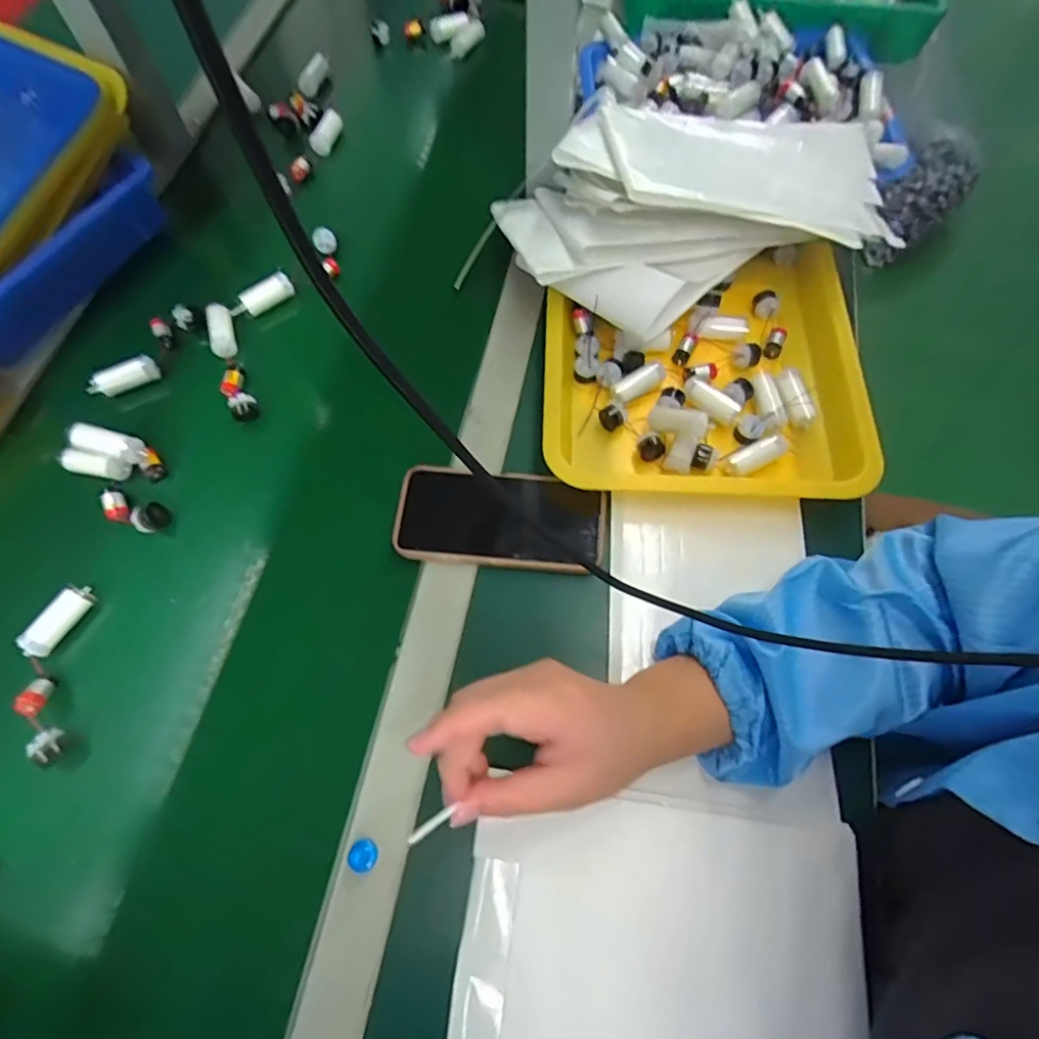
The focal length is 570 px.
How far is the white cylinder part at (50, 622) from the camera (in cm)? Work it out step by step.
Opposite edges: (89, 587), (24, 656)
True size parallel to the image plane ≈ 7.0 cm
Size in pixels = sqrt((89 - 24)^2 + (656 - 587)^2) = 95 px
Depth = focal length * true size / size in pixels = 570 * 7.0 / 95 = 42.0 cm
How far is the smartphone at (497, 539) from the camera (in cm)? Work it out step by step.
Opposite edges: (396, 510), (606, 529)
True size parallel to the image plane ≈ 16.5 cm
Size in pixels = sqrt((606 - 396)^2 + (529 - 510)^2) = 211 px
Depth = focal length * true size / size in pixels = 570 * 16.5 / 211 = 44.6 cm
